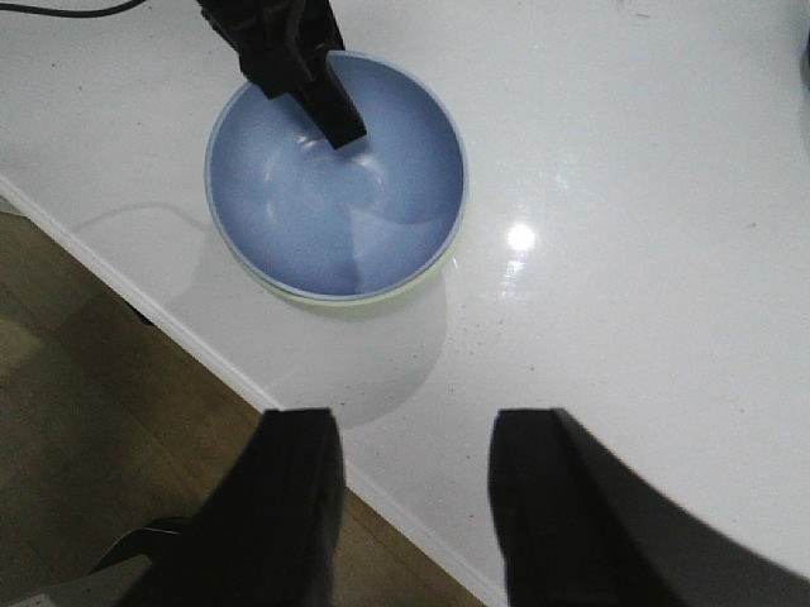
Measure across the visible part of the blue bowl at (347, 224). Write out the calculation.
Real size ≈ 13.5 cm
Edges: (218, 225), (457, 137)
Apparent size = √((457 - 218)² + (225 - 137)²) = 255 px
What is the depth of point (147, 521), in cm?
104.0
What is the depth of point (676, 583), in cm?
6.3
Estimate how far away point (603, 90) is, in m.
0.444
